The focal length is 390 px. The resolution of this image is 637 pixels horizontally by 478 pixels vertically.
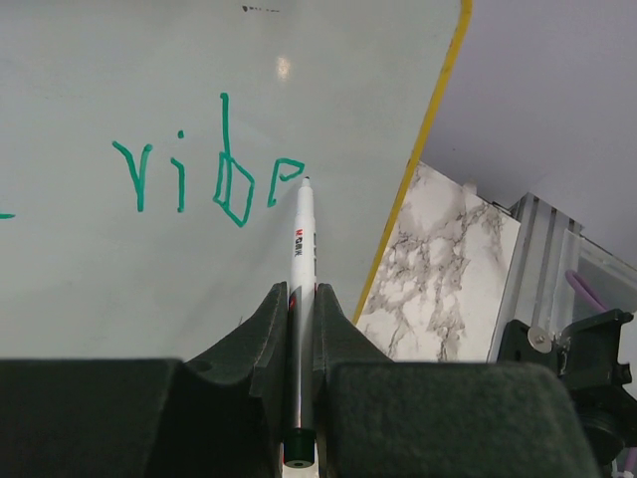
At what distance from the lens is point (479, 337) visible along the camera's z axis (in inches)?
16.20

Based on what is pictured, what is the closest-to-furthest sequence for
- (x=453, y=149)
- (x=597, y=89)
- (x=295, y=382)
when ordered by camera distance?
(x=295, y=382) < (x=597, y=89) < (x=453, y=149)

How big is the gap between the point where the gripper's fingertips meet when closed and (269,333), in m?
0.05

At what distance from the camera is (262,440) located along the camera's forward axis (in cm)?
6.4

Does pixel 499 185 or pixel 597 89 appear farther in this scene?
pixel 499 185

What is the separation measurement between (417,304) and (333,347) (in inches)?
13.38

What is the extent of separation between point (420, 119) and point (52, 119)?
17.7 centimetres

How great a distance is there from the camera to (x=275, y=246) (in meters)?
0.24

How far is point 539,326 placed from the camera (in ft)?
1.45

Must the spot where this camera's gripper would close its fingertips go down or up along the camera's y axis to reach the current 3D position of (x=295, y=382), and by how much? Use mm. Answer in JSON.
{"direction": "down", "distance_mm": 18}

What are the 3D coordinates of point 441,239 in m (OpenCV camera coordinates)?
(0.143, -0.005, 0.467)

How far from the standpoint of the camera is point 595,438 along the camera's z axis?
25.2 cm

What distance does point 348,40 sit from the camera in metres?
0.17

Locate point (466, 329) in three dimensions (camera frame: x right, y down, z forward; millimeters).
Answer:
(153, 90, 412)

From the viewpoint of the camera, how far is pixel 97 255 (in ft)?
0.64

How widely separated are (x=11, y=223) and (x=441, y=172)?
532 mm

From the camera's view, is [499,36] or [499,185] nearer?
[499,36]

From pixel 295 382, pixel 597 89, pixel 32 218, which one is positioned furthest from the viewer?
pixel 597 89

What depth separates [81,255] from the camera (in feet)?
0.62

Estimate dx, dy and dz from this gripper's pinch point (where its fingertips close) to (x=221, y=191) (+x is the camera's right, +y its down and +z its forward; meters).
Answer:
(-0.045, -0.046, 0.051)

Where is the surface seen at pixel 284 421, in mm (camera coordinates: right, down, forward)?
(-9, 41, 91)

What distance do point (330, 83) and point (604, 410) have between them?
271mm

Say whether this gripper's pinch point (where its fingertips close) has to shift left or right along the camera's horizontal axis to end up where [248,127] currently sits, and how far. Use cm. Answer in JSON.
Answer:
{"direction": "left", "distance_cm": 2.8}

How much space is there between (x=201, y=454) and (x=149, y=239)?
0.590 feet

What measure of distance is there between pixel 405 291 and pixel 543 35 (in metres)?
0.31

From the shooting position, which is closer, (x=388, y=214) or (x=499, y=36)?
(x=388, y=214)

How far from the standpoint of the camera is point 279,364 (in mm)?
79
